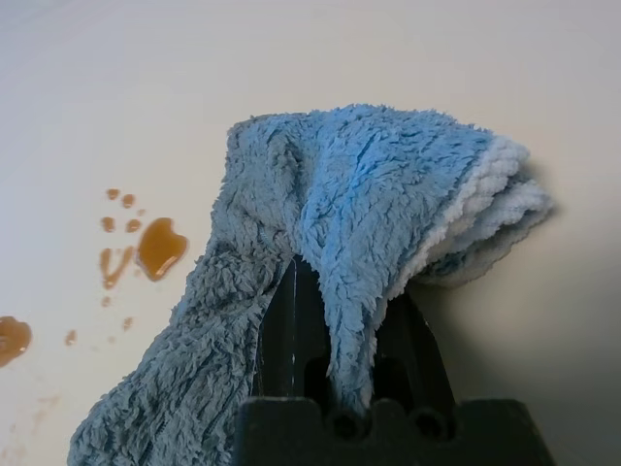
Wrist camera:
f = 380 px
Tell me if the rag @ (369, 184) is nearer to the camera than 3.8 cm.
No.
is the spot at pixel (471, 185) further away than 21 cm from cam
No.
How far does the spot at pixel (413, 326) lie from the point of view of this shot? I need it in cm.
8.4 cm.
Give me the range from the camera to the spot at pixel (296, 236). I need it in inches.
4.3 in.
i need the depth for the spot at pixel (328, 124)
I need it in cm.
11.7 cm.
